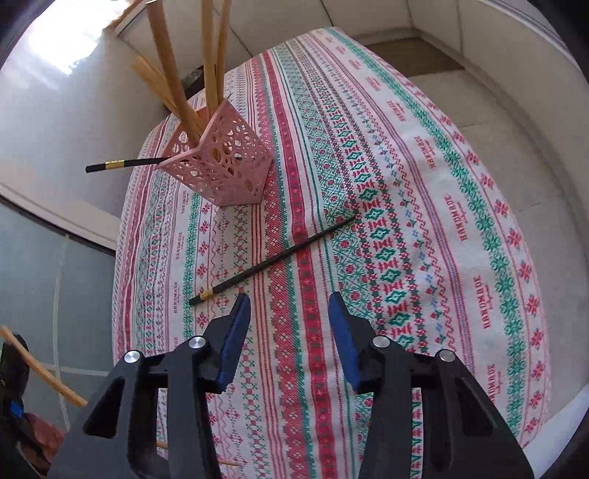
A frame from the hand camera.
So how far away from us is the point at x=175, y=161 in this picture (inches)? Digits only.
6.5

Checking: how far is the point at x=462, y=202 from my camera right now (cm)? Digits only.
13.6

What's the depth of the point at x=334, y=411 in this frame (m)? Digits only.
0.129

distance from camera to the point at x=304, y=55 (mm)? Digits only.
302

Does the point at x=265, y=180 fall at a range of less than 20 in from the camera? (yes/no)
Yes.

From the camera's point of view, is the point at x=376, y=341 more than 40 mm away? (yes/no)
Yes.

